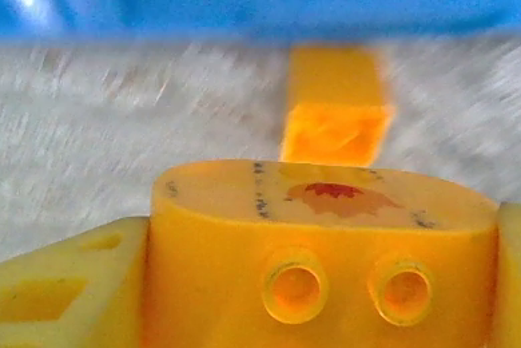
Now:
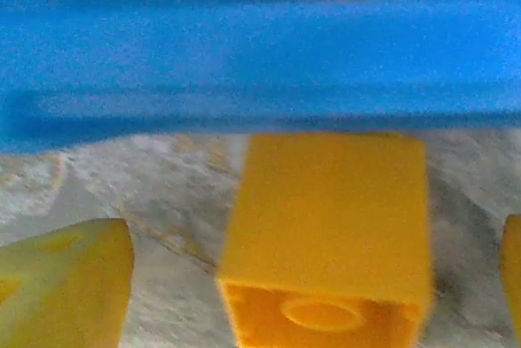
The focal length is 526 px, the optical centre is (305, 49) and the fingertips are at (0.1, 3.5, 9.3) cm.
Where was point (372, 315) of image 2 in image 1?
[361, 129]
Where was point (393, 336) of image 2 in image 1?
[367, 144]
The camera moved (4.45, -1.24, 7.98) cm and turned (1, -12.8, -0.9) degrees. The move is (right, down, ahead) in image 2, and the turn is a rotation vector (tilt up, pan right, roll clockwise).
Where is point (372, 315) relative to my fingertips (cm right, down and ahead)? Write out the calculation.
Match in image 1: (361, 129)
Lens distortion: small
Without the rotation = (361, 129) rotated by (-1, 12.8, 0.9) degrees = (484, 145)
Parallax in y = 145 − 315 = -170 px
Pixels from centre = 145 − 49 = 96 px
Depth = (focal length × move down − pixels from centre × move ahead) / parallax = (526 × (-1.24) − 96 × 7.98) / (-170) = (-652.24 − 766.08) / (-170) = -1418.32 / (-170) = 8.3 cm
Right of the camera = (x − centre x) × depth / focal length = (372 − 305) × 8.3 / 526 = 1.1 cm
Down from the camera = (y − centre y) × depth / focal length = (315 − 49) × 8.3 / 526 = 4.2 cm
Offset = (right, down, depth) − fingertips = (1.1, 4.2, 8.3) − (0.1, 3.5, 9.3) = (1.0, 0.7, -1.0) cm
Would the fingertips close on that exact spot? yes
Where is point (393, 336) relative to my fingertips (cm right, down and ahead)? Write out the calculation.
Match in image 1: (367, 144)
Lens distortion: small
Without the rotation = (367, 144) rotated by (-1, 12.8, 0.9) degrees = (490, 161)
Parallax in y = 161 − 336 = -175 px
Pixels from centre = 161 − 49 = 112 px
Depth = (focal length × move down − pixels from centre × move ahead) / parallax = (526 × (-1.24) − 112 × 7.98) / (-175) = (-652.24 − 893.76) / (-175) = -1546 / (-175) = 8.8 cm
Right of the camera = (x − centre x) × depth / focal length = (393 − 305) × 8.8 / 526 = 1.5 cm
Down from the camera = (y − centre y) × depth / focal length = (336 − 49) × 8.8 / 526 = 4.8 cm
Offset = (right, down, depth) − fingertips = (1.5, 4.8, 8.8) − (0.1, 3.5, 9.3) = (1.4, 1.3, -0.5) cm
Would the fingertips close on that exact spot? maybe
